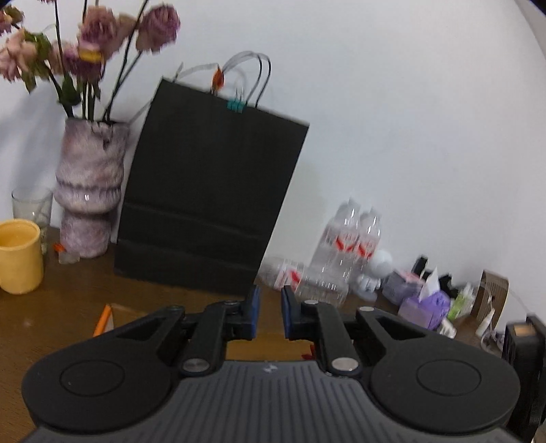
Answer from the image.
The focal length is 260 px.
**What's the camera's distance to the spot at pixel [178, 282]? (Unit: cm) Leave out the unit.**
41.7

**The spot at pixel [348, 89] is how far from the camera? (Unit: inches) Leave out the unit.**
19.2

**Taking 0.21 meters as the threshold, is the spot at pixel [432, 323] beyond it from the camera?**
Yes.

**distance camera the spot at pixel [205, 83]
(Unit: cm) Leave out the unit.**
38.1

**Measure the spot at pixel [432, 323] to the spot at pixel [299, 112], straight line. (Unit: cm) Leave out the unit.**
58.1

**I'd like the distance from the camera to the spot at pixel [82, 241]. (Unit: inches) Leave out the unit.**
14.1

